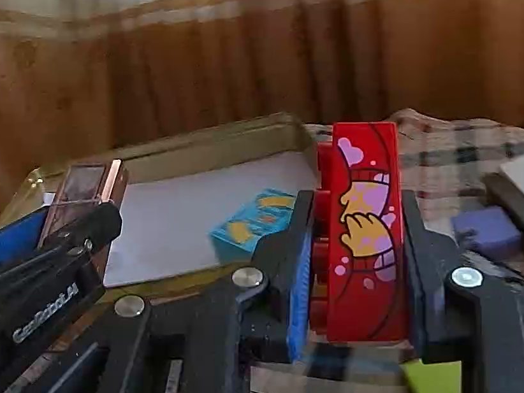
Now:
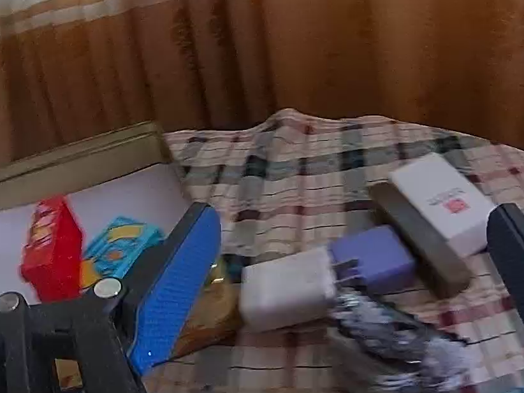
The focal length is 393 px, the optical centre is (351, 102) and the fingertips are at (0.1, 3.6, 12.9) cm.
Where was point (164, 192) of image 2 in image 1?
[298, 174]
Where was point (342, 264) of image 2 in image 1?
[461, 233]
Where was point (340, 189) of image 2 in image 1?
[456, 178]
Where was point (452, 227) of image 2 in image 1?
out of view
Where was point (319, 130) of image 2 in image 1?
[436, 129]
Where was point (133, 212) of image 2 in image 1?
[278, 187]
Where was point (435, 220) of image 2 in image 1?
out of view
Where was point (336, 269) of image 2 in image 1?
[457, 237]
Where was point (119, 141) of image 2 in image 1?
[255, 128]
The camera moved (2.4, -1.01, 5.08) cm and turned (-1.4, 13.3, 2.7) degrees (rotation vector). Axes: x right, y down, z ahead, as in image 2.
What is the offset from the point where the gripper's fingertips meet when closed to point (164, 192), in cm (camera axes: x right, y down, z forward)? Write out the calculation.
Same point in image 1: (298, 174)
Lens distortion: too large to triangulate
Depth by eye ≈ 27.9 cm
Right of the camera ≈ -14.8 cm
Down from the camera ≈ 7.2 cm
From the fingertips = (right, down, depth) - fingertips = (-14.8, 7.2, 27.9) - (0.1, 3.6, 12.9) = (-14.9, 3.6, 15.0) cm
Between the fingers? no
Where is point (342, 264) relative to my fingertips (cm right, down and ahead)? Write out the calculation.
Same point in image 1: (461, 233)
Lens distortion: significant, but it mostly cancels in the depth
With the camera's turn undone = (461, 233) rotated by (1.4, -13.3, -2.7) degrees = (372, 215)
Parallax in y = 215 - 264 = -49 px
Pixels from centre = 215 - 102 = 113 px
Depth = (focal length · move down - pixels from centre · move ahead) / parallax = (393 · (-1.01) - 113 · 5.08) / (-49) = (-396.93 - 574.04) / (-49) = -970.97 / (-49) = 19.8 cm
Right of the camera ≈ -0.5 cm
Down from the camera ≈ 8.7 cm
From the fingertips = (right, down, depth) - fingertips = (-0.5, 8.7, 19.8) - (0.1, 3.6, 12.9) = (-0.6, 5.1, 6.9) cm
Between the fingers? no
